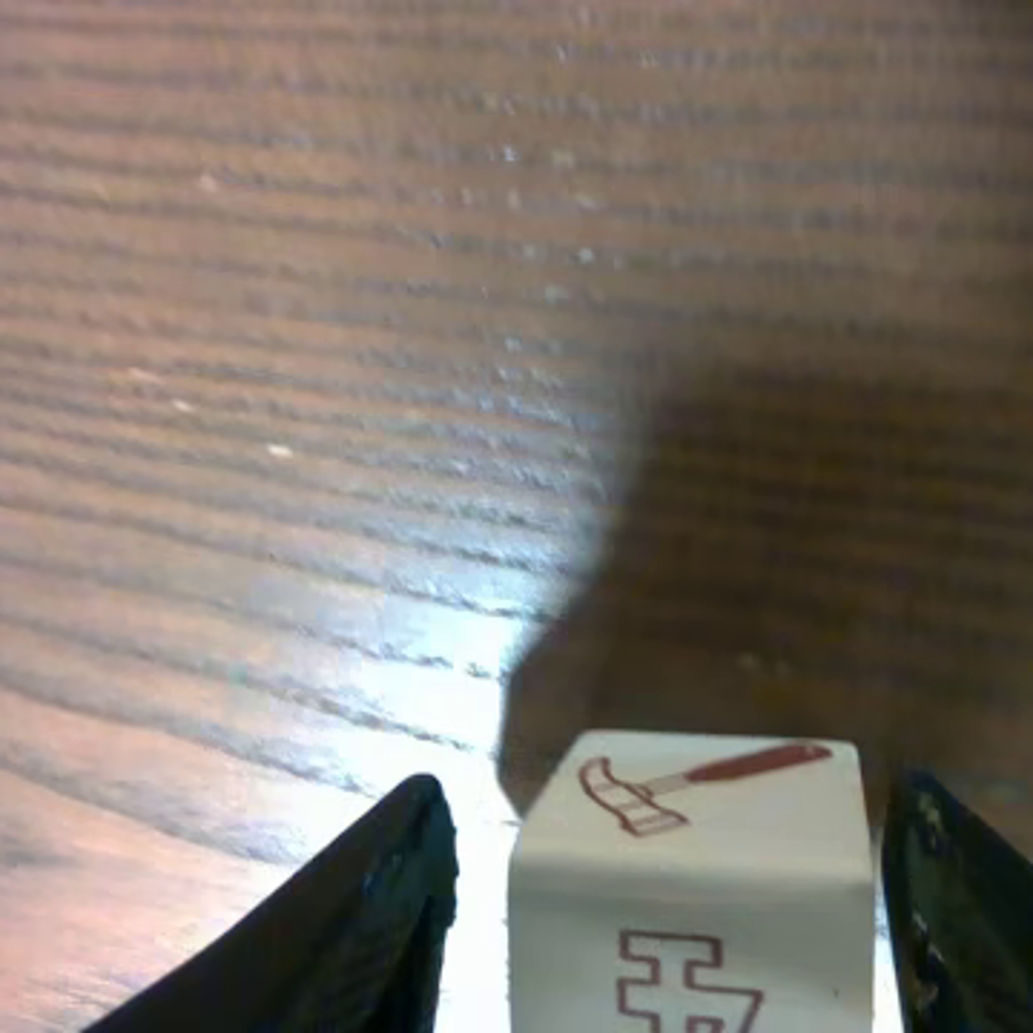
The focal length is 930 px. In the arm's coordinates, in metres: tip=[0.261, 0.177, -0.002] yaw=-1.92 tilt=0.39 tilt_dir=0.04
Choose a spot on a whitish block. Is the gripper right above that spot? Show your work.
Whitish block: at (690, 890)
Where the gripper would land: (649, 854)
Gap right in the image: about 0.006 m
Gap up in the image: about 0.006 m (measured in the arm's xy plane; from this camera angle, the point appears below the landing spot)
Image right, in the arm's axes = (cos(yaw), sin(yaw)) = (cos(-1.92), sin(-1.92)) = (-0.342, -0.940)
Image up, in the arm's axes = (-sin(yaw), cos(yaw)) = (0.940, -0.342)
Move = gap right * image right + gap up * image up = 0.006 * (-0.342, -0.940) + 0.006 * (0.940, -0.342) = (0.004, -0.008) m
Goal = tip + move = (0.261, 0.177) + (0.004, -0.008) = (0.265, 0.169) m
Length of the move = sqrt(0.004^2 + (-0.008)^2) = 0.009 m
Lined up (within 0.02 m)? 0.009 < 0.02, so yes
